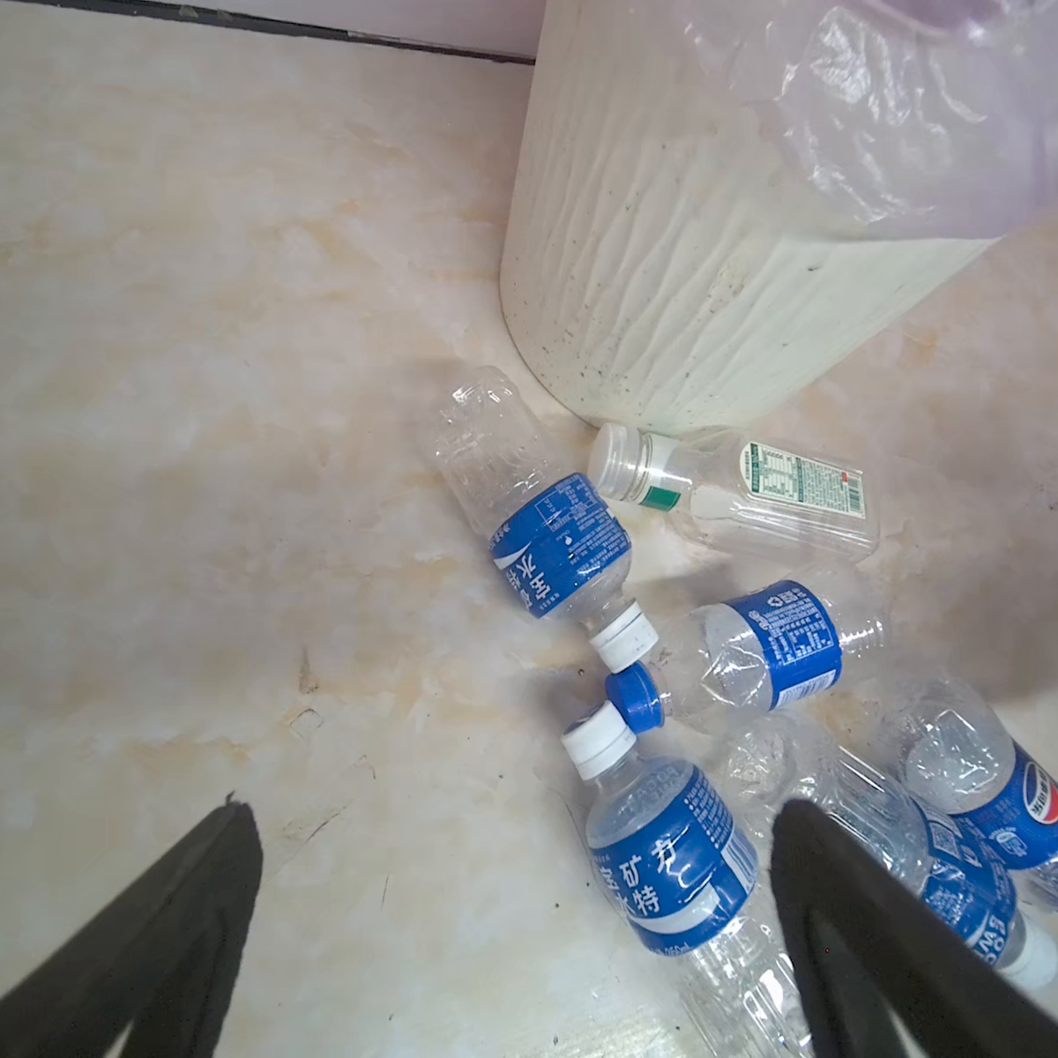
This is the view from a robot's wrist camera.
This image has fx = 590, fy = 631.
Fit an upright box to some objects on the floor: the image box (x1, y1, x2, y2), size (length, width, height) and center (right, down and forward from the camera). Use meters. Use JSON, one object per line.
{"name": "clear plastic bottle", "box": [606, 561, 890, 734], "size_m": [0.143, 0.054, 0.061], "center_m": [0.108, 0.064, 0.320]}

